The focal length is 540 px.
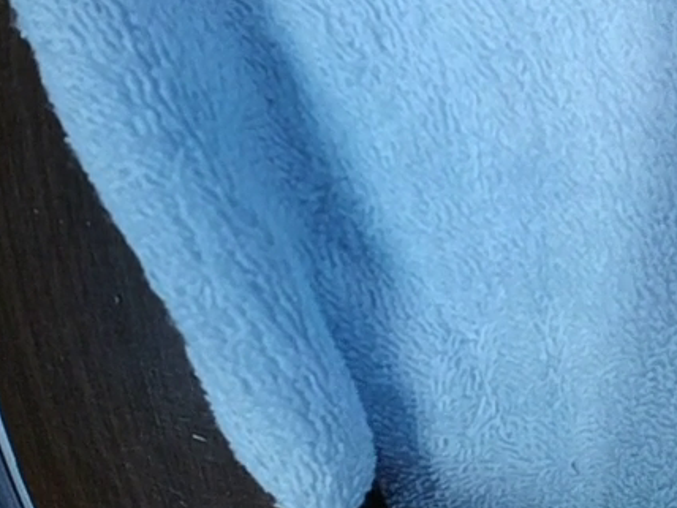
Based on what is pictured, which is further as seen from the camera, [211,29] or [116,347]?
[116,347]

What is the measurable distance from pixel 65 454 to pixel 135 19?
12.2cm

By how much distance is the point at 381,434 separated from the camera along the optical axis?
88 mm

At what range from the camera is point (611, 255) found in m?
0.071

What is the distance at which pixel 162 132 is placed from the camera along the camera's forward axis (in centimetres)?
7.0

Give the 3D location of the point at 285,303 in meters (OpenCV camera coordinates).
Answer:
(-0.008, 0.007, 0.076)

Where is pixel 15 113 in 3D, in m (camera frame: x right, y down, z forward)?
(-0.073, -0.031, 0.103)

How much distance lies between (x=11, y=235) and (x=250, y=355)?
0.258 ft

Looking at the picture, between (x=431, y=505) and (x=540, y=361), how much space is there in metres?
0.036

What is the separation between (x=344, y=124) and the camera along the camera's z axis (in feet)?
0.247

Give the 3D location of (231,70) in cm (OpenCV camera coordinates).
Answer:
(-1.5, -2.6, 7.3)

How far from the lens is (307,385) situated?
0.252ft

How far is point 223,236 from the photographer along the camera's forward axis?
73mm

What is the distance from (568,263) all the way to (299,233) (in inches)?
1.57

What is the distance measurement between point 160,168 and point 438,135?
39 millimetres

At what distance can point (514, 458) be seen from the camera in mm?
85

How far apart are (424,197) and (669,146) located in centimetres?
3.7

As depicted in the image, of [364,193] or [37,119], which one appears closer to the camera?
[364,193]

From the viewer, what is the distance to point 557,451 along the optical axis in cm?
8.3

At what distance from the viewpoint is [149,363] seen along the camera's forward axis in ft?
0.368
